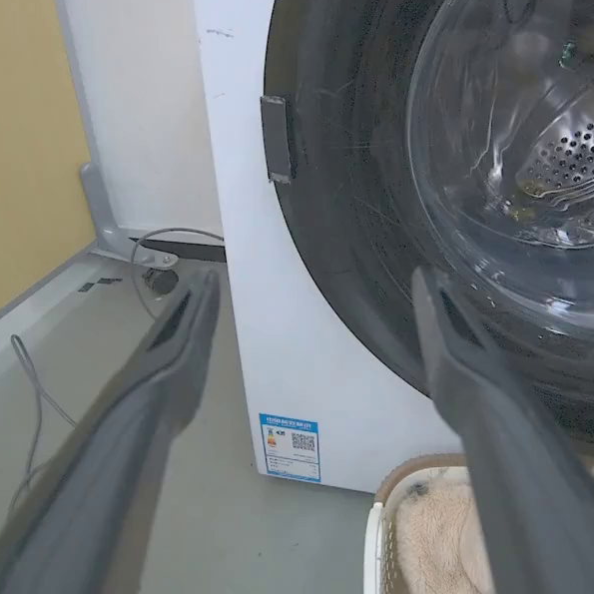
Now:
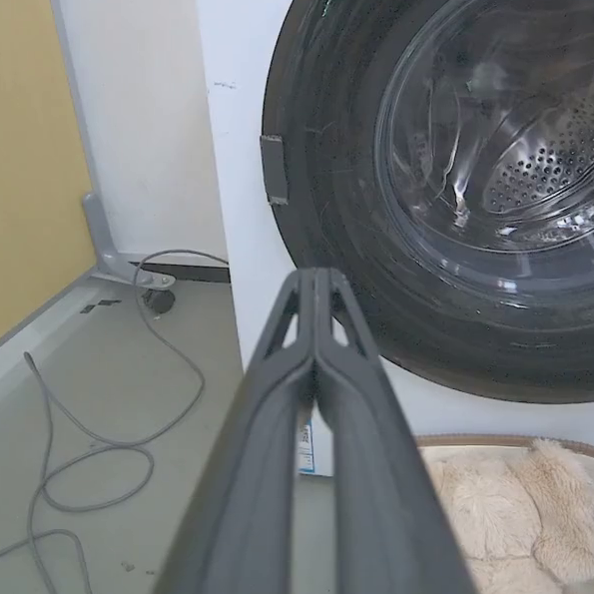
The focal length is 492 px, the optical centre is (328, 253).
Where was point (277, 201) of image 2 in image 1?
[278, 178]
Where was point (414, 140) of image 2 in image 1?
[446, 107]
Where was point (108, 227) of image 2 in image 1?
[108, 200]
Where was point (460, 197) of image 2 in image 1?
[495, 177]
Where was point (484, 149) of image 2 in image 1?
[525, 121]
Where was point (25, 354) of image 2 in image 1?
[13, 338]
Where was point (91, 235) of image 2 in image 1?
[90, 208]
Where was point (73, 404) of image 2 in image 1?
[64, 390]
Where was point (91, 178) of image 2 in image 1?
[89, 149]
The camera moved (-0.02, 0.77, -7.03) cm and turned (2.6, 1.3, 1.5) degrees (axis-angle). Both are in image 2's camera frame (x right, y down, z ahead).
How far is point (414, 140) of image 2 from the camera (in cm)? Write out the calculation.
Same point in image 1: (446, 107)
Lens distortion: small
With the camera's turn undone = (446, 107) rotated by (-2.6, -1.3, -1.5) degrees = (429, 129)
Parallax in x = 429 - 414 = 15 px
Pixels from centre = 429 - 328 = 101 px
Depth = (focal length * move right - pixels from centre * move ahead) / parallax = (492 * (-0.02) - 101 * (-7.03)) / 15 = (-9.84 - (-710.03)) / 15 = 700.19 / 15 = 46.7 cm
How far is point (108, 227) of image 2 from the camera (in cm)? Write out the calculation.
Same point in image 1: (108, 200)
Lens distortion: small
With the camera's turn undone = (108, 200) rotated by (-2.6, -1.3, -1.5) degrees = (94, 228)
Parallax in x = 94 - 108 = -14 px
Pixels from centre = 94 - 328 = -234 px
Depth = (focal length * move right - pixels from centre * move ahead) / parallax = (492 * (-0.02) - (-234) * (-7.03)) / (-14) = (-9.84 - 1645.02) / (-14) = -1654.86 / (-14) = 118.2 cm
